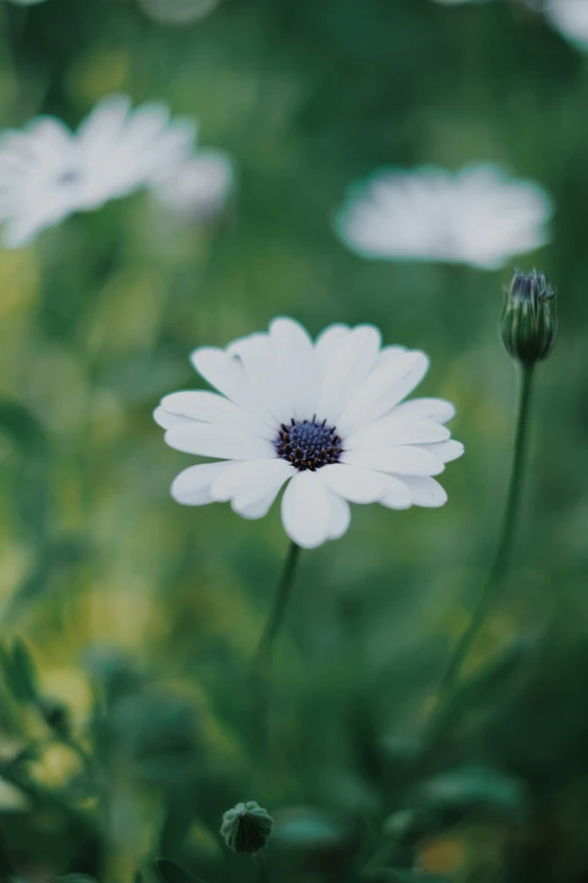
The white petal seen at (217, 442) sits 0.261 m from the camera.
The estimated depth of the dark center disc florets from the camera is 0.275 m.
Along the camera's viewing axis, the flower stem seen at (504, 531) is 0.288 m out.
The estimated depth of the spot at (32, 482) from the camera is 0.397 m.
